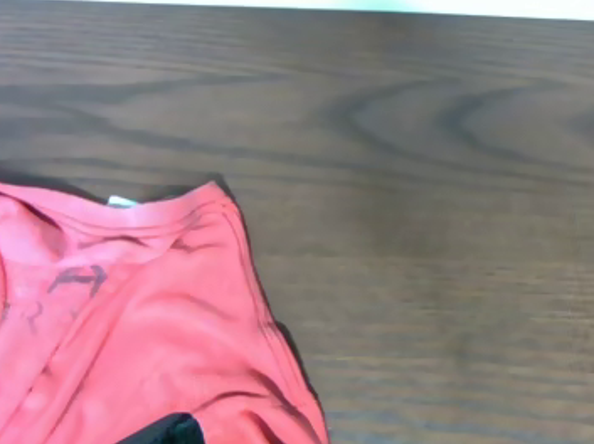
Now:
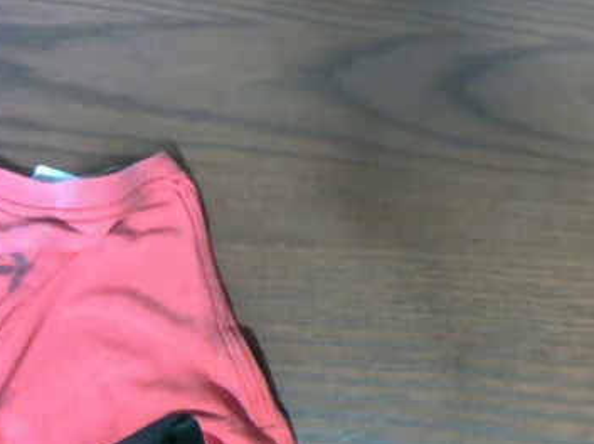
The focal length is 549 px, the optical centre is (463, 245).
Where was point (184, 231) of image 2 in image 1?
[230, 245]
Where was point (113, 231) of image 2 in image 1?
[173, 246]
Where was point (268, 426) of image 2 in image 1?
[301, 405]
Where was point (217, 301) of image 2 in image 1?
[258, 302]
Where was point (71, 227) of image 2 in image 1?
[141, 242]
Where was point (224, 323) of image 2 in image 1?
[264, 320]
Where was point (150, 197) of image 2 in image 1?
[202, 218]
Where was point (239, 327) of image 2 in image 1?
[276, 323]
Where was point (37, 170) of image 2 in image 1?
[111, 200]
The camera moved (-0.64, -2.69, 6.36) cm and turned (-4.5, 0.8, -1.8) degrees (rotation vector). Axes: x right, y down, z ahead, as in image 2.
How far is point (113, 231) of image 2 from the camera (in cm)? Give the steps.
Match in image 1: (173, 246)
Lens distortion: small
Corrected for the turn = (173, 246) rotated by (4.5, -0.8, 1.8) degrees = (163, 193)
Disparity in x = 163 - 113 = 50 px
Pixels from centre = 163 - 463 = -300 px
Depth = (focal length × move right - pixels from centre × move ahead) / disparity = (549 × (-0.64) - (-300) × 6.36) / 50 = (-351.36 - (-1908)) / 50 = 1556.64 / 50 = 31.1 cm
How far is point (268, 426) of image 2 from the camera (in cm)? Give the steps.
Match in image 1: (301, 405)
Lens distortion: small
Corrected for the turn = (301, 405) rotated by (4.5, -0.8, 1.8) degrees = (292, 355)
Disparity in y = 355 - 426 = -71 px
Pixels from centre = 355 - 245 = 110 px
Depth = (focal length × move down - pixels from centre × move ahead) / disparity = (549 × (-2.69) - 110 × 6.36) / (-71) = (-1476.81 - 699.6) / (-71) = -2176.41 / (-71) = 30.7 cm
